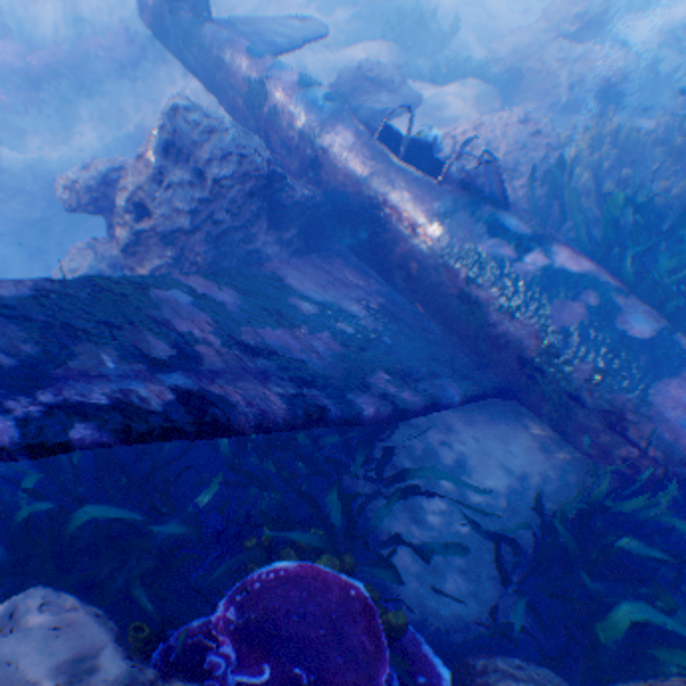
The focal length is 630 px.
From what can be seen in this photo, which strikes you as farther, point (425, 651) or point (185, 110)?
point (185, 110)

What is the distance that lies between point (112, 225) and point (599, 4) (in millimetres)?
11682

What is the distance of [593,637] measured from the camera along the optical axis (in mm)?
4642

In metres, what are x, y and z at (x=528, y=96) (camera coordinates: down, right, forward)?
(-5.26, 3.89, 14.86)

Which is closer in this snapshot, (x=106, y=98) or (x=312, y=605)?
(x=312, y=605)

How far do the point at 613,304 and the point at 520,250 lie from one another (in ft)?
3.36

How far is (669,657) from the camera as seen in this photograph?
14.2 ft

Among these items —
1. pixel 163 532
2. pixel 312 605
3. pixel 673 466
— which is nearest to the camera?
pixel 312 605

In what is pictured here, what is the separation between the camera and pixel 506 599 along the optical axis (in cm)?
509

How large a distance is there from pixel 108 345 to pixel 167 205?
3.02 meters

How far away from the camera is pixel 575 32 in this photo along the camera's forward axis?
14.9 meters

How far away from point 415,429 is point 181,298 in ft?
8.47

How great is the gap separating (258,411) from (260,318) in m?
1.81

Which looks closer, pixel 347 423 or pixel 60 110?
pixel 347 423

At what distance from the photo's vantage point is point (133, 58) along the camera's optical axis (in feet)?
53.2

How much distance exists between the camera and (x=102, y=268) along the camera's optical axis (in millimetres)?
8038

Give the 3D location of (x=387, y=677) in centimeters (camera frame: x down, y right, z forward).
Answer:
(198, 25, 363)

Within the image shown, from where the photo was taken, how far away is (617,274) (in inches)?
328

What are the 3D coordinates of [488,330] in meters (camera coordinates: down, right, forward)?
(-0.10, 1.45, 6.75)

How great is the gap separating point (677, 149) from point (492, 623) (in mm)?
9697

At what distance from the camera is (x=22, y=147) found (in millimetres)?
14461

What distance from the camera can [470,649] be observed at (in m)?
4.70

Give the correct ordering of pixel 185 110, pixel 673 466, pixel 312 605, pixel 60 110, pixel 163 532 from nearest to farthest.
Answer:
pixel 312 605, pixel 163 532, pixel 673 466, pixel 185 110, pixel 60 110
